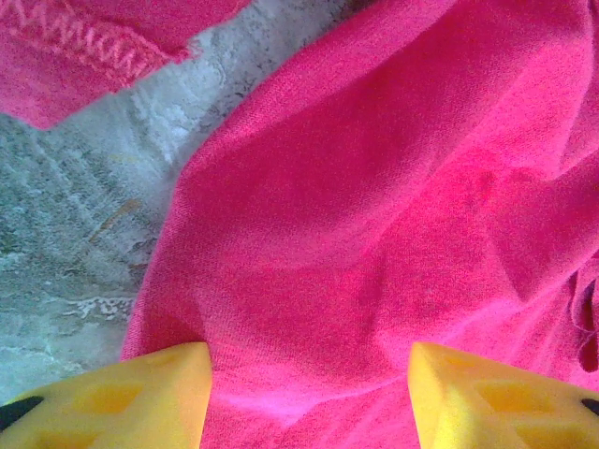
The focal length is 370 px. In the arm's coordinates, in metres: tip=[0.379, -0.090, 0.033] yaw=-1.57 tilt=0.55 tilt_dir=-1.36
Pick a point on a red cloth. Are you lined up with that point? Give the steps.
Red cloth: at (398, 194)
Spot straight below the gripper: (297, 350)
Gap right in the image: about 0.026 m
Gap up in the image: about 0.041 m
Image right, in the arm's axes = (cos(yaw), sin(yaw)) = (cos(-1.57), sin(-1.57)) = (0.001, -1.000)
Image up, in the arm's axes = (-sin(yaw), cos(yaw)) = (1.000, 0.001)
Move = gap right * image right + gap up * image up = 0.026 * (0.001, -1.000) + 0.041 * (1.000, 0.001) = (0.041, -0.026) m
Target = tip + move = (0.379, -0.090) + (0.041, -0.026) = (0.420, -0.116) m
Distance to move = sqrt(0.041^2 + (-0.026)^2) = 0.049 m
Lined up (within 0.02 m)? 0.049 >= 0.02, so no
